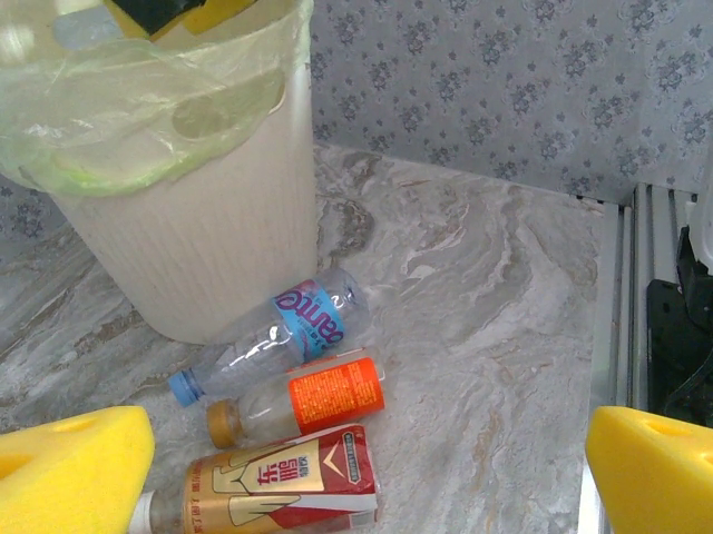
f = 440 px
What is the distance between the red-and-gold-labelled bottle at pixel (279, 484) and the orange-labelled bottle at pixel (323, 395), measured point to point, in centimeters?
The segment joining the red-and-gold-labelled bottle at pixel (279, 484) and the orange-labelled bottle at pixel (323, 395) has a length of 7.9 centimeters.

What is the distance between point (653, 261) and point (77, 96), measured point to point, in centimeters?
The segment joining point (653, 261) and point (77, 96) has a length of 61.1 centimeters.

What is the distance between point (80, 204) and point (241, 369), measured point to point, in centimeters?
The segment joining point (80, 204) and point (241, 369) has a length of 18.8 centimeters.

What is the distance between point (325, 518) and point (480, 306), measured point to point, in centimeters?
The segment joining point (325, 518) and point (480, 306) has a length of 28.4 centimeters.

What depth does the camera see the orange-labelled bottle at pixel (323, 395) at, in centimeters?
From where the picture was taken, the orange-labelled bottle at pixel (323, 395) is about 36.3 centimeters away.

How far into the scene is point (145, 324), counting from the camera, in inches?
Relative to the camera, point (145, 324) sits at a depth of 19.3 inches.

